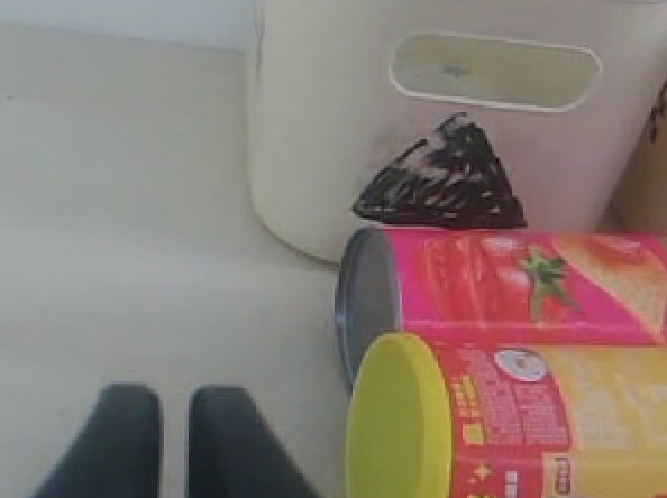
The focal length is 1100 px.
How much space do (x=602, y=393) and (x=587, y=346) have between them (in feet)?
0.083

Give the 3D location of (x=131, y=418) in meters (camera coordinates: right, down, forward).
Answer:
(-0.020, 0.016, 0.106)

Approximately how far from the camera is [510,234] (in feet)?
1.336

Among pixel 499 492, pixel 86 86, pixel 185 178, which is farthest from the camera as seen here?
pixel 86 86

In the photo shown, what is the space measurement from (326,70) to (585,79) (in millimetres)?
105

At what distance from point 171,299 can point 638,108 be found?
203 mm

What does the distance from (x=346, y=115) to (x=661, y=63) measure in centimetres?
12.4

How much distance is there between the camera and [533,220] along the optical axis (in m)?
0.475

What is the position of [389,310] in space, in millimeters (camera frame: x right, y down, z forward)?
(18, 21, 375)

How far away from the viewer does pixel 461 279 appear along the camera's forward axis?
1.233ft

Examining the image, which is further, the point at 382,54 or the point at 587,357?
the point at 382,54

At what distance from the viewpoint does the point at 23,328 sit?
0.409 metres

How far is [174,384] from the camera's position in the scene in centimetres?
40.0

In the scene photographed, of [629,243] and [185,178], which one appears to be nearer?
[629,243]

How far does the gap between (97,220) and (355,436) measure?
180 millimetres

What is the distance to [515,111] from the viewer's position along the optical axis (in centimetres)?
43.7

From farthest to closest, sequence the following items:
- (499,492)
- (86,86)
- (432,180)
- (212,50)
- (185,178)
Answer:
(212,50) > (86,86) > (185,178) > (432,180) > (499,492)

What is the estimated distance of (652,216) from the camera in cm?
53.4

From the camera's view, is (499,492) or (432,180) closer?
(499,492)

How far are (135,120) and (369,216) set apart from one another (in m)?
0.163

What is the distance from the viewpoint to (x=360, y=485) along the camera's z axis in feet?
1.154

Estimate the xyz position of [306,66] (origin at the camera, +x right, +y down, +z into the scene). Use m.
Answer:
(-0.011, -0.072, 0.436)

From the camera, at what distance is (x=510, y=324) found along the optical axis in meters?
0.372
